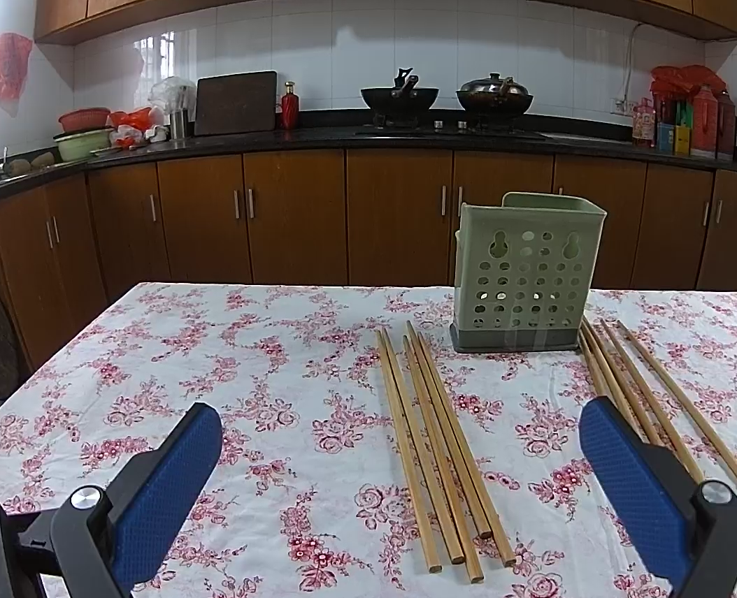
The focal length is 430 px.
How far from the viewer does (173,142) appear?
5.794 feet

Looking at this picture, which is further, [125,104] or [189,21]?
[125,104]

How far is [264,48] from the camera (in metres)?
1.795

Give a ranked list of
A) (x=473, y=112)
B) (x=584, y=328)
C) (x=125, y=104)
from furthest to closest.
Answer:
(x=125, y=104) > (x=473, y=112) > (x=584, y=328)

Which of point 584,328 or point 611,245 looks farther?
point 611,245

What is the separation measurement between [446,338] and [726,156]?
2.101 m

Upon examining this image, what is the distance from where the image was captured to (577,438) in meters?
0.282

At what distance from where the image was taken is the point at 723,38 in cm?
135.4

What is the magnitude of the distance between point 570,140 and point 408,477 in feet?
5.941

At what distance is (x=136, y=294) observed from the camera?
1.750 feet

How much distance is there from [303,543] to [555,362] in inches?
11.08

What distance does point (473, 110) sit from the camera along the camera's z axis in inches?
62.76

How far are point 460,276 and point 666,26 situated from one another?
231.0 centimetres

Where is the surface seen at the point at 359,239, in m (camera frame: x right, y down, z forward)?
(-0.035, -0.216, 1.571)

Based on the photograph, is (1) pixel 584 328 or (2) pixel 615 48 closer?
(1) pixel 584 328

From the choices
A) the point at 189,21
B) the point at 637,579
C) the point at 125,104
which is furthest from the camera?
the point at 125,104

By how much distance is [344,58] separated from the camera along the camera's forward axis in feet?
5.902

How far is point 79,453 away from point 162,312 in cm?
24.3

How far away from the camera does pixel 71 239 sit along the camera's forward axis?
1.450m

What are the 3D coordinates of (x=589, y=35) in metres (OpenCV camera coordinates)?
(1.078, -1.310, 1.646)

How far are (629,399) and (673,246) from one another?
1618mm

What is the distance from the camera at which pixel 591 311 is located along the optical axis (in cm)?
47.1

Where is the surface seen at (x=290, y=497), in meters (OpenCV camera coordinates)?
(-0.050, 0.124, 0.248)
